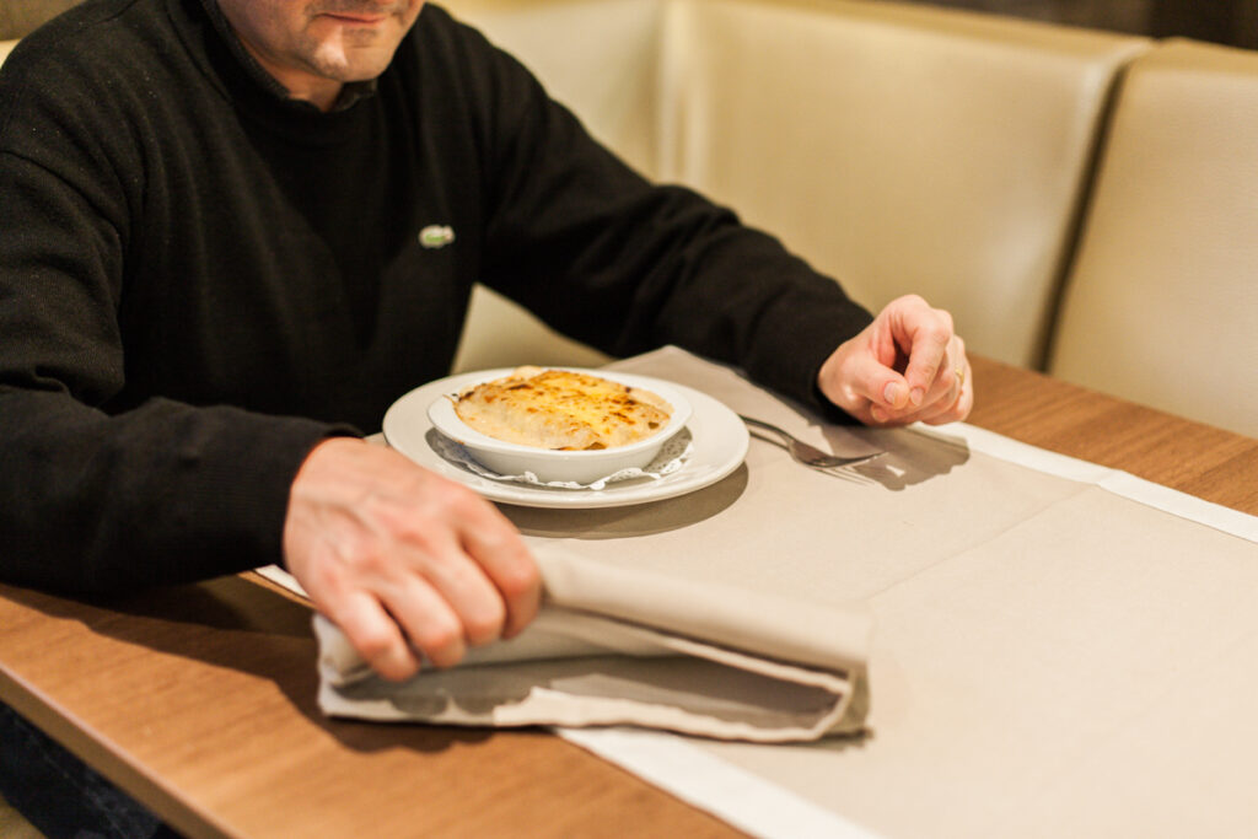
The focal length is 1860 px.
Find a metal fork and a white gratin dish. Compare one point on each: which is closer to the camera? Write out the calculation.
Metal fork: pixel (807, 450), depth ≈ 123.8 cm
White gratin dish: pixel (559, 458), depth ≈ 110.3 cm
Comparison: 110.3 < 123.8
Closer: white gratin dish
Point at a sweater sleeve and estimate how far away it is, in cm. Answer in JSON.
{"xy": [641, 252], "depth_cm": 154.8}
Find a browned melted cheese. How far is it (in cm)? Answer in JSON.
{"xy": [563, 410], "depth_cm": 115.1}
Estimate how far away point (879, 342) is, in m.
1.29
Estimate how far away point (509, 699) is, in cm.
95.6
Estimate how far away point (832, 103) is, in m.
1.95
